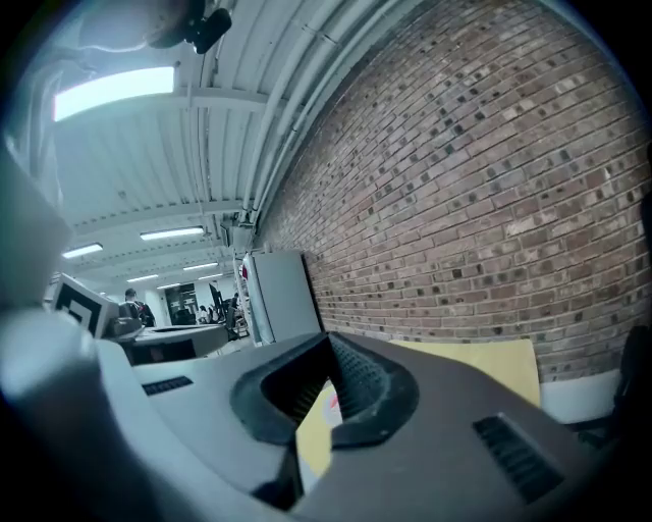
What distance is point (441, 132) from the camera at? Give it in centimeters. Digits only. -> 48.9
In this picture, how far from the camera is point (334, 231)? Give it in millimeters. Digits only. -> 1224
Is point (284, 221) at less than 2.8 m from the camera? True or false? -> true
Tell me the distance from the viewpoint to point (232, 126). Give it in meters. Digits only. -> 1.244
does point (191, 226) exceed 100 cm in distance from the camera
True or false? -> true
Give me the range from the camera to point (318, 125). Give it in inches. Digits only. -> 45.9
